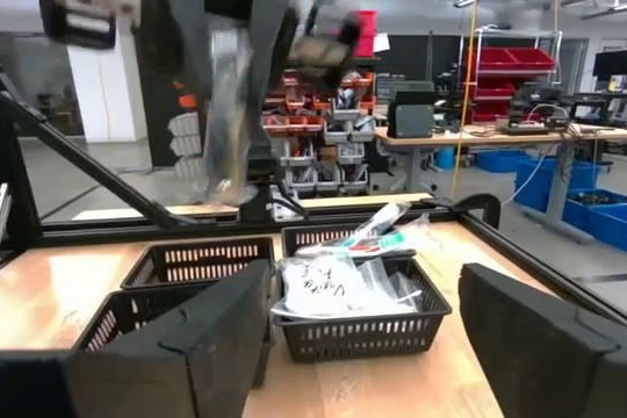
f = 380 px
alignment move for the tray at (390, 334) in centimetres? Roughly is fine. Slide 5 cm right and 17 cm down.
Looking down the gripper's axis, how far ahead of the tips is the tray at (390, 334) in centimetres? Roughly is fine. 18 cm along the approach axis.
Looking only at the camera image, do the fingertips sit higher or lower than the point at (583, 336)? The fingertips are higher in the camera image.
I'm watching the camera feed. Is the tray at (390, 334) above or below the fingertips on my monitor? In the shot, the tray at (390, 334) is below the fingertips.
